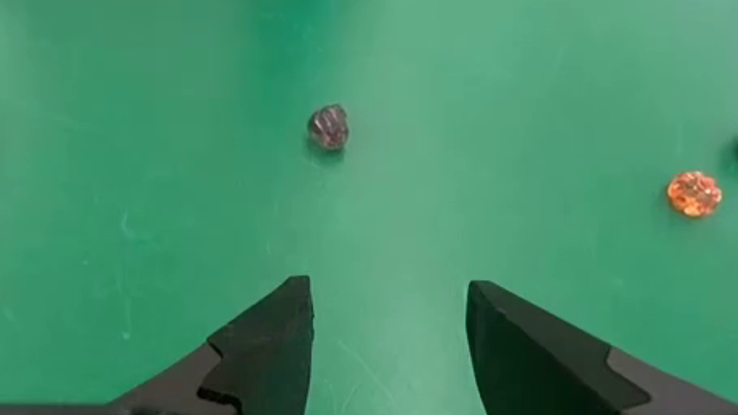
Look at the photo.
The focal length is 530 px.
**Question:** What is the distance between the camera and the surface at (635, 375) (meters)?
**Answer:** around 0.066 meters

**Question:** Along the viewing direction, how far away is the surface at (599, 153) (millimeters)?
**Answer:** around 294 millimeters

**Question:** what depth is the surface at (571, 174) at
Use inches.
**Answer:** around 11.2 inches

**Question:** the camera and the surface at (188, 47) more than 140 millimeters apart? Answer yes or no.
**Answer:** yes

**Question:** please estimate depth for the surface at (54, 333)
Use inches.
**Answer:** around 8.3 inches

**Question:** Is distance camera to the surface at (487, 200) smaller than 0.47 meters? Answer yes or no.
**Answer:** yes

